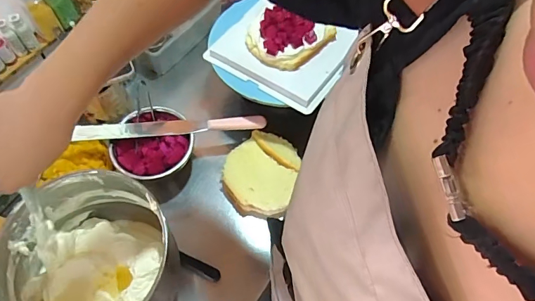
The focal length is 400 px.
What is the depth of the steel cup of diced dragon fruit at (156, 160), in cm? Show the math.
Edges: (120, 121), (191, 173)
Real span ≈ 17.1 cm
Span in pixels = √((191 − 120)² + (173 − 121)²) = 88 px
Distance = focal length × real span ÷ span in pixels = 400 × 17.1 ÷ 88 = 77.7 cm
